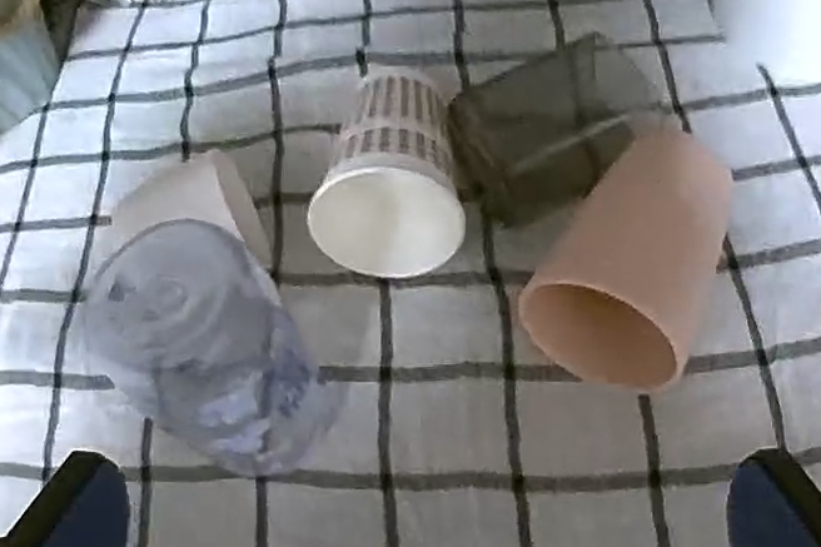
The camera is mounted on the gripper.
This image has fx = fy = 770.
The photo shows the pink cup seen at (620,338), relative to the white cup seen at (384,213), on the right.
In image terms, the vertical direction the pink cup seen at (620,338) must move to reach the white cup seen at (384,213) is up.
